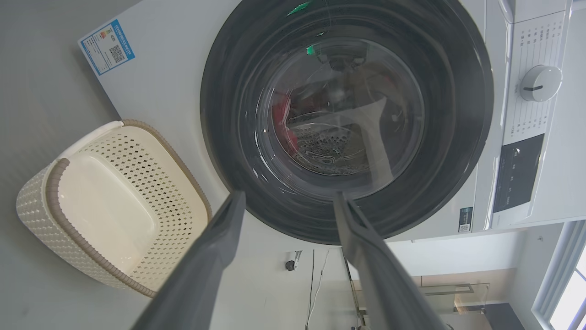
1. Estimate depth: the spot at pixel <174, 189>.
452 millimeters
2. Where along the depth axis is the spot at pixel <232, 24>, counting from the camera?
304 millimeters
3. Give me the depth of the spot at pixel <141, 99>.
384 millimeters
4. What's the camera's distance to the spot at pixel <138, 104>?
390 millimeters
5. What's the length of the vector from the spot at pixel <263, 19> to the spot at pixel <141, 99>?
250 millimeters
